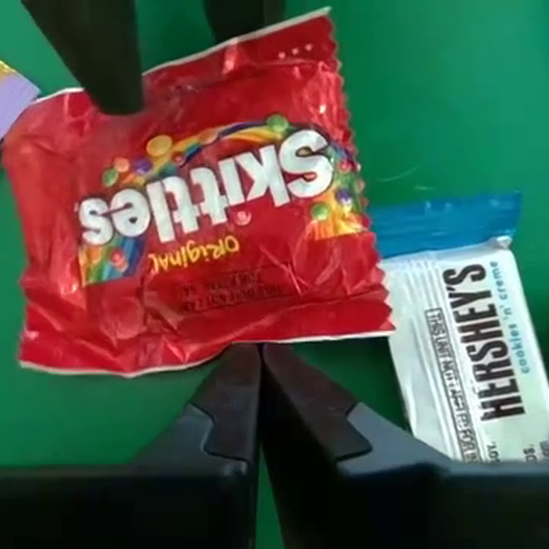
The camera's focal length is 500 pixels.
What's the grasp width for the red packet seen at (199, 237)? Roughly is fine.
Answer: It's about 7 cm across.
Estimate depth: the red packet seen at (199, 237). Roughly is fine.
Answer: Roughly 10 cm.
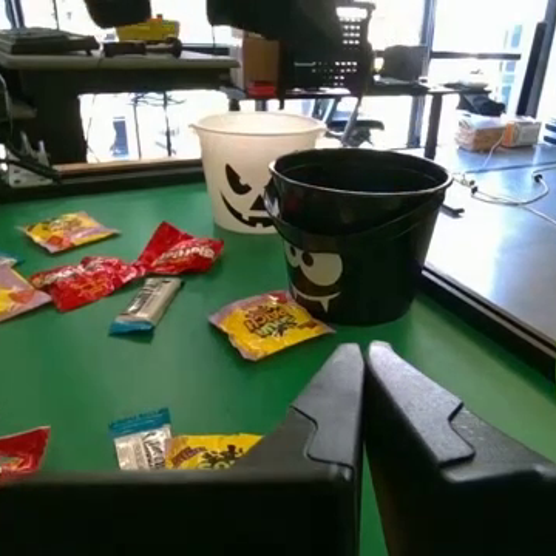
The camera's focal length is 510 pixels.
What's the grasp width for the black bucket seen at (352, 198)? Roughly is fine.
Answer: It's about 12 cm across.
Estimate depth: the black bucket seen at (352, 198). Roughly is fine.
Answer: Roughly 35 cm.
